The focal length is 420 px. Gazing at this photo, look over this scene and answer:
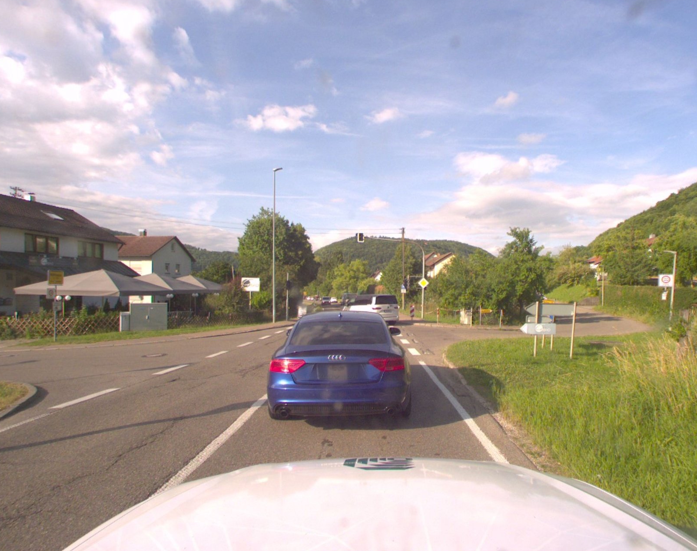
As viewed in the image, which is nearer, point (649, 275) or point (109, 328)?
point (109, 328)

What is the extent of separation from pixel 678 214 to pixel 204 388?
2795 inches

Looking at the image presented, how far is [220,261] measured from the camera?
51743mm

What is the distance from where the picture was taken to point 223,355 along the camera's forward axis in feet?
42.8

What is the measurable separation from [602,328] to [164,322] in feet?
84.1

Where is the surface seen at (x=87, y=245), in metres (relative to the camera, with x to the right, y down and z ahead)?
(-22.73, -2.48, 38.54)

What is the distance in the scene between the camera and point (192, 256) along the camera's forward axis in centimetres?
5786

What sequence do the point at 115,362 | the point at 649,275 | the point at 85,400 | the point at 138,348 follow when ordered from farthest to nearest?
1. the point at 649,275
2. the point at 138,348
3. the point at 115,362
4. the point at 85,400

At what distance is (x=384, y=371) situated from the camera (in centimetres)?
468

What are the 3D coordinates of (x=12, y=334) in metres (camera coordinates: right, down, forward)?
(-17.23, 3.07, 22.70)

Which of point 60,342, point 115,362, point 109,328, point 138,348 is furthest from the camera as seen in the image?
point 109,328

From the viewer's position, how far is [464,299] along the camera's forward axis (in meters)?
27.1

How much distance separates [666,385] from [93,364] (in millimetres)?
13599

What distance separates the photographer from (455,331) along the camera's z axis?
21.2 meters

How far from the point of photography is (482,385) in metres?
7.34

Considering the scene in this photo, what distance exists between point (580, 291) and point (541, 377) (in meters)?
58.4

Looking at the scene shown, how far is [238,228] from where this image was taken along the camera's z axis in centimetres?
4600

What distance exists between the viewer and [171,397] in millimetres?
7088

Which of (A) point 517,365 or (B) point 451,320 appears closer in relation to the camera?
(A) point 517,365

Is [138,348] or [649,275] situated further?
[649,275]

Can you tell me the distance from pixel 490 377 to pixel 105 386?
24.7 ft

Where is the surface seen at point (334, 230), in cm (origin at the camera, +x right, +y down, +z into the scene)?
(-145, -508, 4943)

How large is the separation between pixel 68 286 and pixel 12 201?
696 inches
